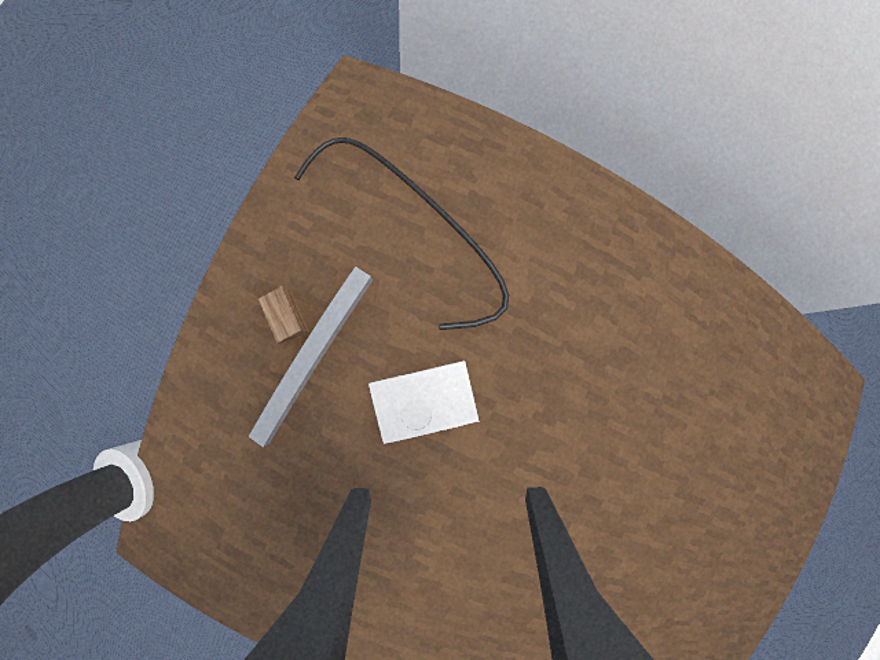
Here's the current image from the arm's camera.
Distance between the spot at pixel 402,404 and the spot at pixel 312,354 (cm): 9.8
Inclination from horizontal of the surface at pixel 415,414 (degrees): 0
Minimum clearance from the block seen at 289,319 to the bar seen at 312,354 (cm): 0.7
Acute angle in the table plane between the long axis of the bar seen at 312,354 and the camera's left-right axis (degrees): 57
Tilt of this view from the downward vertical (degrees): 6
